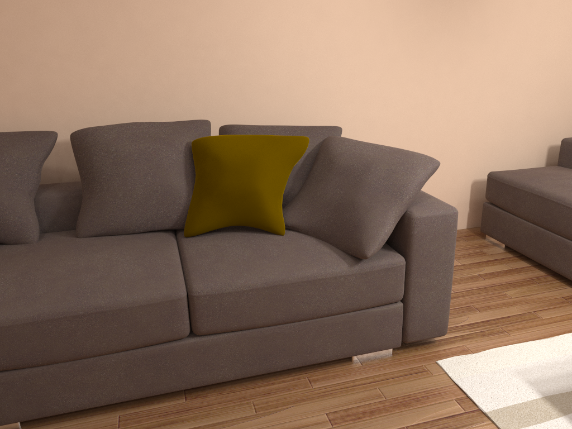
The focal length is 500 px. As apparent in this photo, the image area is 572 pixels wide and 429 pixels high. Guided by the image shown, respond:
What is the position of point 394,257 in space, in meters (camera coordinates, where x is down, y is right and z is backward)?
(0.20, 0.51, -2.33)

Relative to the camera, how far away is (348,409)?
215 centimetres

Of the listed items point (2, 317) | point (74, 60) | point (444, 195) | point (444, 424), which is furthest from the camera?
point (444, 195)

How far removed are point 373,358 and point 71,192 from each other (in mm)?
1875

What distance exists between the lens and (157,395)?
2.27m

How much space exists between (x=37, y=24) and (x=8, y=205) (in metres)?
1.10

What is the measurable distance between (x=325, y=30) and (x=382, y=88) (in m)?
0.59

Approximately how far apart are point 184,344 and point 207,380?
0.71ft

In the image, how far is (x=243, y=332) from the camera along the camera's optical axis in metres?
2.21

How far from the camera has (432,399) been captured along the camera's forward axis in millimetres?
2198

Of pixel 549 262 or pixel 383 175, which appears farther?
pixel 549 262

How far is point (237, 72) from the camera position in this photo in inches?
129

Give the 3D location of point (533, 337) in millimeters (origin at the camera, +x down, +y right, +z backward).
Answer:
(653, 1313, -2626)

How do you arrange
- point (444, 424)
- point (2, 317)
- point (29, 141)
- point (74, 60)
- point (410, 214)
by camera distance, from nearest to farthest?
1. point (2, 317)
2. point (444, 424)
3. point (410, 214)
4. point (29, 141)
5. point (74, 60)

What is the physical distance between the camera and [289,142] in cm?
262

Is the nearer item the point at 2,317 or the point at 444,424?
the point at 2,317

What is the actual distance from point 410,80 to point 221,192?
186 centimetres

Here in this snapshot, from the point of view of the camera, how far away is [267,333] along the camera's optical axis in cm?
224

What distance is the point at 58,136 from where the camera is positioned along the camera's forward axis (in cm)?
309

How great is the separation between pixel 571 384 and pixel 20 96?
3.32m

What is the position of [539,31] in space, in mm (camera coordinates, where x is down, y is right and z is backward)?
(-1398, 1940, -3785)

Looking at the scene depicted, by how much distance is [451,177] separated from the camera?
3.97 meters

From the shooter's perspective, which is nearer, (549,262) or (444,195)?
(549,262)
